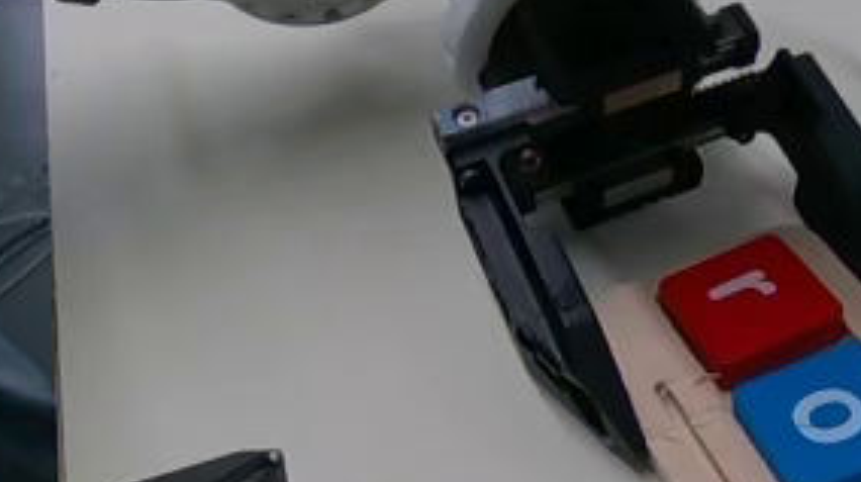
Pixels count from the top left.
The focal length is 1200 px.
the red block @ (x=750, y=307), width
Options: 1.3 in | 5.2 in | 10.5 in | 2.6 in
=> 1.3 in
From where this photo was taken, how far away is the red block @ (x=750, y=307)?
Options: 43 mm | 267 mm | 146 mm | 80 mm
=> 267 mm
